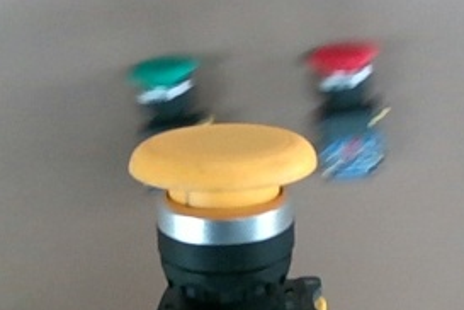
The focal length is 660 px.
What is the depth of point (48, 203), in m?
0.45
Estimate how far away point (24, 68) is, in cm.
41.9
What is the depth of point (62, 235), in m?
0.45
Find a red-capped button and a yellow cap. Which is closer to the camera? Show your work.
Red-capped button: pixel (344, 57), depth ≈ 38.8 cm
Yellow cap: pixel (208, 166), depth ≈ 13.8 cm
Depths: 13.8 < 38.8
Closer: yellow cap
